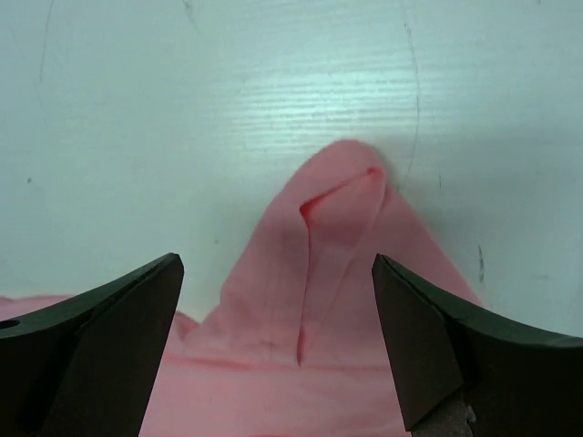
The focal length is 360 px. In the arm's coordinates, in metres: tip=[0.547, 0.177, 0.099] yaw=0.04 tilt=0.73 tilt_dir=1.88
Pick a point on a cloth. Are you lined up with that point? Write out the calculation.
Cloth: at (286, 360)
Spot straight below the gripper: (308, 230)
Offset right in the image ≈ -0.015 m
Offset up in the image ≈ -0.095 m
Image right, in the arm's axes = (cos(yaw), sin(yaw)) = (cos(0.04), sin(0.04)) = (0.999, 0.040)
Image up, in the arm's axes = (-sin(yaw), cos(yaw)) = (-0.040, 0.999)
Move = offset right × image right + offset up × image up = -0.015 × (0.999, 0.040) + (-0.095) × (-0.040, 0.999) = (-0.011, -0.096) m
Target = tip + move = (0.547, 0.177) + (-0.011, -0.096) = (0.536, 0.081) m
Length of the move = √((-0.011)² + (-0.096)²) = 0.097 m
Lined up (within 0.02 m)? 0.097 ≥ 0.02, so no
